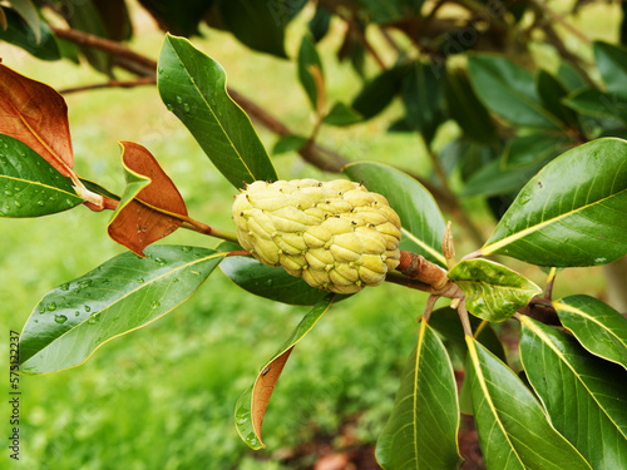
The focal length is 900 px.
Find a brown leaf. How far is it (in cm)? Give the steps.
Position in the image: (146, 203)
Endpoints: (143, 255), (147, 149)
Apparent span = sqrt((147 - 143)**2 + (255 - 149)**2) = 106 px
True span ~ 5.4 cm
Distance from the camera = focal length * true span / apparent span = 900 * 5.4 / 106 = 45.8 cm
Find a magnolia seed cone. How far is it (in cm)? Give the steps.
Position in the image: (320, 231)
Endpoints: (233, 209), (399, 252)
Apparent span = sqrt((399 - 233)**2 + (252 - 209)**2) = 171 px
True span ~ 8.8 cm
Distance from the camera = focal length * true span / apparent span = 900 * 8.8 / 171 = 46.3 cm
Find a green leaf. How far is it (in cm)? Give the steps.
Position in the image: (110, 303)
Endpoints: (20, 354), (213, 251)
Apparent span = sqrt((213 - 20)**2 + (354 - 251)**2) = 219 px
True span ~ 11.8 cm
Distance from the camera = focal length * true span / apparent span = 900 * 11.8 / 219 = 48.5 cm
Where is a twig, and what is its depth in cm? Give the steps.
Position in the image: (110, 84)
Endpoints: (59, 90), (156, 79)
Apparent span = sqrt((156 - 59)**2 + (90 - 79)**2) = 98 px
True span ~ 9.1 cm
Distance from the camera = focal length * true span / apparent span = 900 * 9.1 / 98 = 83.6 cm
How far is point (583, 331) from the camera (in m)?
0.48
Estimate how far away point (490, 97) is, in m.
0.86
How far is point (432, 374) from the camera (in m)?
0.51
